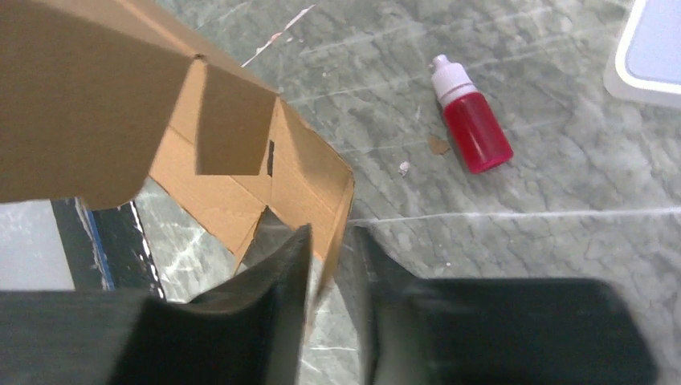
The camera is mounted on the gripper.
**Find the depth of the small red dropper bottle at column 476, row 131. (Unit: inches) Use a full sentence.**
Relative to the camera, the small red dropper bottle at column 476, row 131 sits at a depth of 6.1in.

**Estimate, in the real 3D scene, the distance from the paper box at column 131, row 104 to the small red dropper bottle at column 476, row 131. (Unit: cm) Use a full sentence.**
distance from the paper box at column 131, row 104 to the small red dropper bottle at column 476, row 131 is roughly 13.1cm

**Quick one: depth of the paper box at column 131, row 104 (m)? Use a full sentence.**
The paper box at column 131, row 104 appears at a camera distance of 0.093m.

